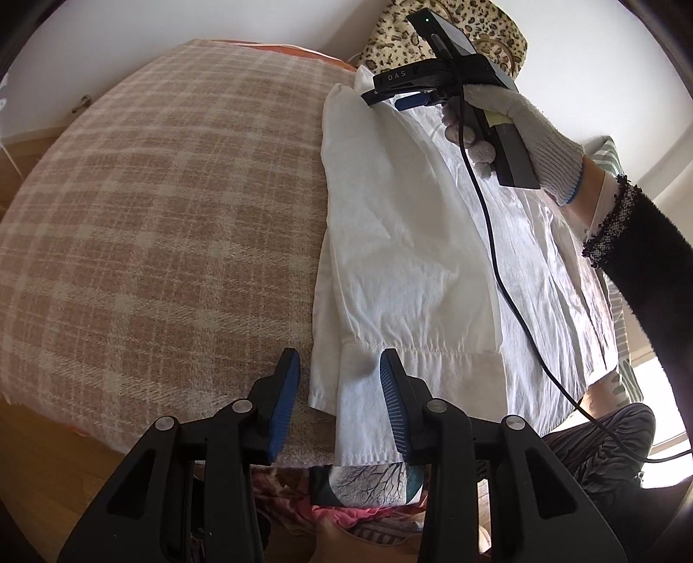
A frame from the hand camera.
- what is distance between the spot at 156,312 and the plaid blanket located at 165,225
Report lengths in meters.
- Around 0.052 metres, point to point.
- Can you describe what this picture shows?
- A gloved hand holds a black device over white cloth lying beside a brown plaid fabric surface, with a black two-jawed gripper in the foreground.
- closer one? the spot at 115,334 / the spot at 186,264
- The spot at 115,334, I think.
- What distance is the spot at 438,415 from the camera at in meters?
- 0.071 metres.
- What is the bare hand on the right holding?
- The hand isn't bare; it wears a light-coloured glove and holds a black device with a cable.
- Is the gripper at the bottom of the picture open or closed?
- The gripper is open, with a gap between its two jaws.
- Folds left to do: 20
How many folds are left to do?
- There are 20 folds left to do.
